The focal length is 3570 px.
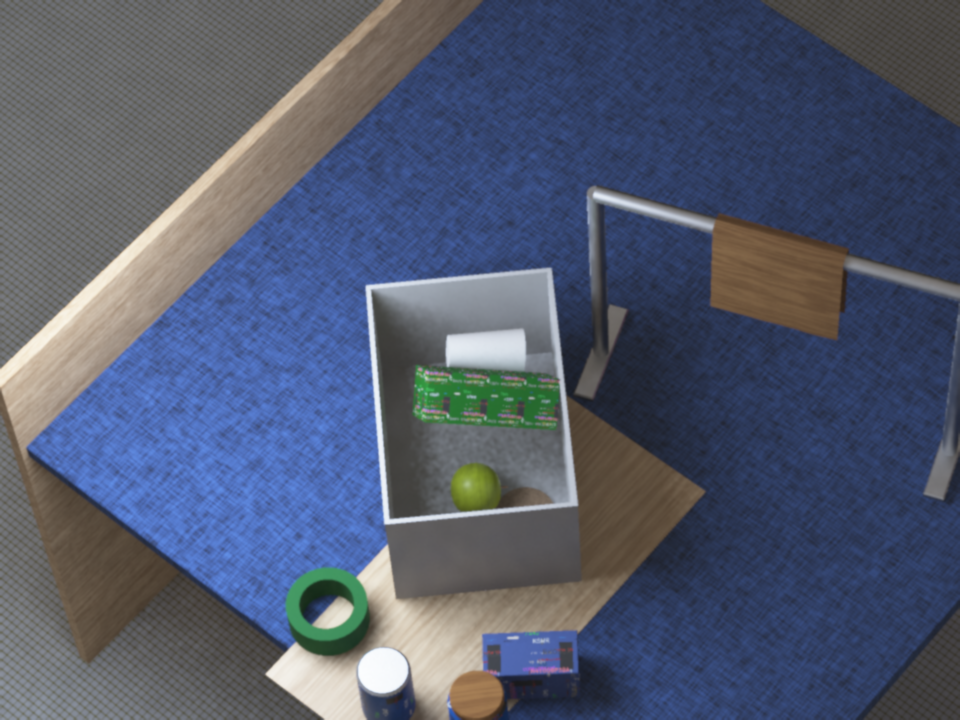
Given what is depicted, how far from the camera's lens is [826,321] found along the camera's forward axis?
4.837 meters

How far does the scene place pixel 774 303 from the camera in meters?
4.845

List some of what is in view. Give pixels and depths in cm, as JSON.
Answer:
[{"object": "can", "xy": [385, 685], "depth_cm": 478.1}]

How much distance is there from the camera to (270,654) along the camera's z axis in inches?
224.73

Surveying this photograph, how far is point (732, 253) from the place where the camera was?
478.0cm

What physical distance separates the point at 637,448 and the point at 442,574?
0.360 metres

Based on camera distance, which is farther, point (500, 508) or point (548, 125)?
point (548, 125)

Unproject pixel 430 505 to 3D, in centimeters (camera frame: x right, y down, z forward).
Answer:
(-7.0, 20.5, 504.2)

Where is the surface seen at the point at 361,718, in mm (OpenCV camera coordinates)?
(-162, 490, 4879)

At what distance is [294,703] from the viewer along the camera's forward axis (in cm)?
566.1

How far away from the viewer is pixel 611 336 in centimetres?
516.3

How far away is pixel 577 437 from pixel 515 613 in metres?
0.293

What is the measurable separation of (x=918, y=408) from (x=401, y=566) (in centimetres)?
78.9

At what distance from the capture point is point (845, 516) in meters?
5.007

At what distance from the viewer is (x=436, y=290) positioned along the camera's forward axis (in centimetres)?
499.3

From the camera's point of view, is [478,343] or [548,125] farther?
[548,125]

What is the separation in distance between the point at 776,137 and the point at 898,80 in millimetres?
941
